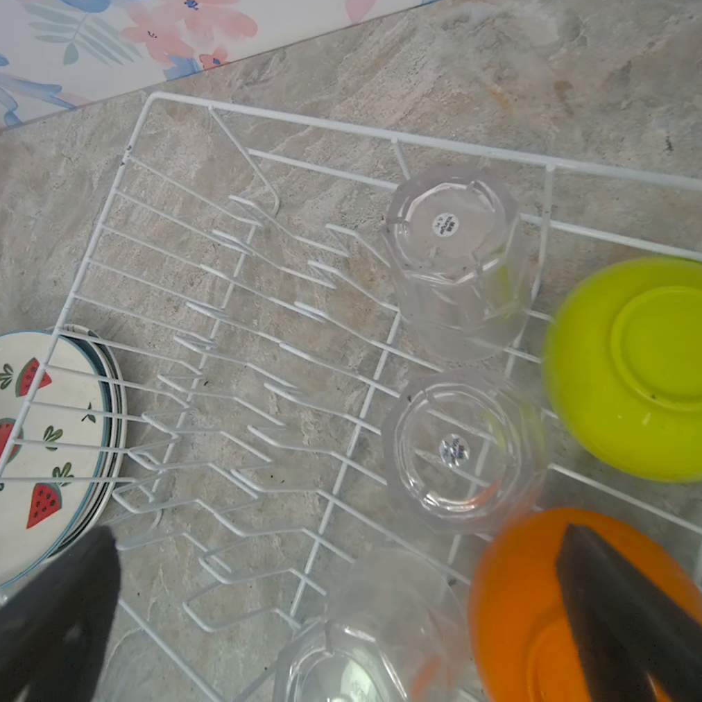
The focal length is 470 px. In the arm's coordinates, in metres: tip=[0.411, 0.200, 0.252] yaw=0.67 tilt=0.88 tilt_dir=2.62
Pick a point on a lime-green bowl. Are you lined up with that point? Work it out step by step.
Lime-green bowl: pixel (671, 366)
Spot straight below the gripper: (450, 499)
Gap right in the picture ~ 0.098 m
Gap up in the picture ~ 0.051 m
Picture right, in the arm's axes = (cos(yaw), sin(yaw)) = (cos(0.67), sin(0.67)) = (0.784, 0.621)
Picture up, in the arm's axes = (-sin(yaw), cos(yaw)) = (-0.621, 0.784)
Move = gap right * picture right + gap up * picture up = 0.098 * (0.784, 0.621) + 0.051 * (-0.621, 0.784) = (0.045, 0.101) m
New position = tip + move = (0.411, 0.200) + (0.045, 0.101) = (0.456, 0.301) m
Distance to move = sqrt(0.045**2 + 0.101**2) = 0.111 m
Lined up (within 0.02 m)? 0.111 >= 0.02, so no
